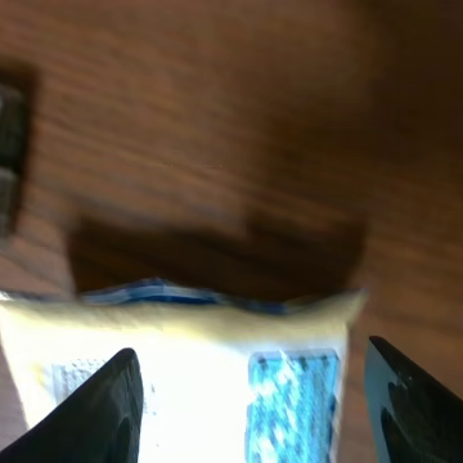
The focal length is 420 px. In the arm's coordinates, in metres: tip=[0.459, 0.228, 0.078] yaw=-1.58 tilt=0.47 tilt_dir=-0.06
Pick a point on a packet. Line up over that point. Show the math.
Packet: at (233, 349)
Spot straight below the gripper: (238, 343)
Error right in the image ≈ -0.001 m
Error up in the image ≈ -0.002 m
Image right, in the arm's axes = (cos(yaw), sin(yaw)) = (cos(-1.58), sin(-1.58)) = (-0.009, -1.000)
Image up, in the arm's axes = (-sin(yaw), cos(yaw)) = (1.000, -0.009)
Move = error right × image right + error up × image up = -0.001 × (-0.009, -1.000) + (-0.002) × (1.000, -0.009) = (-0.002, 0.001) m
Goal = tip + move = (0.459, 0.228) + (-0.002, 0.001) = (0.457, 0.229) m
Length of the move = √((-0.002)² + 0.001²) = 0.002 m
Lined up before the move (within 0.02 m)? 0.002 < 0.02, so yes
